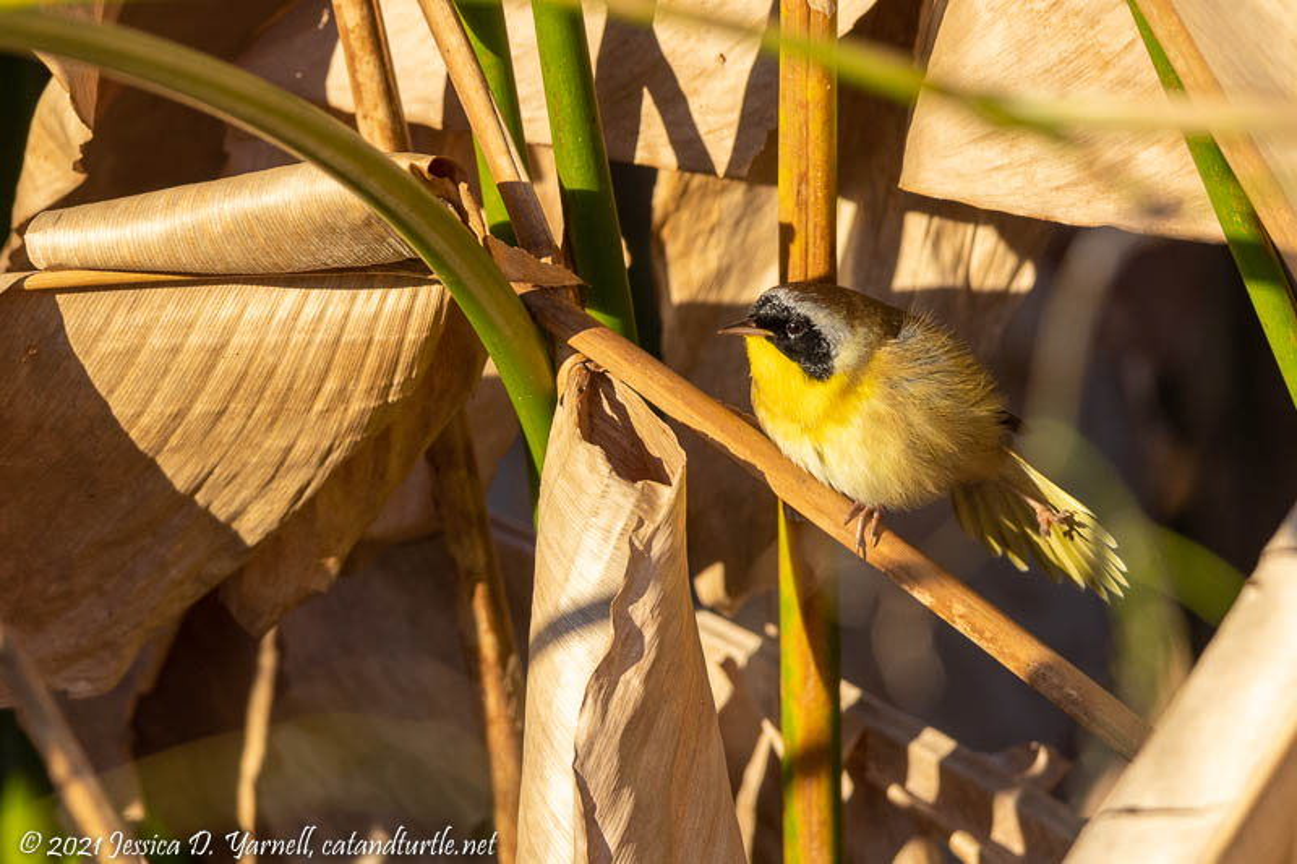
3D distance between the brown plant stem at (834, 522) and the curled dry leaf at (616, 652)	70 mm
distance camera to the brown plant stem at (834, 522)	468 mm
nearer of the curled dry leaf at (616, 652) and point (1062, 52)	the curled dry leaf at (616, 652)
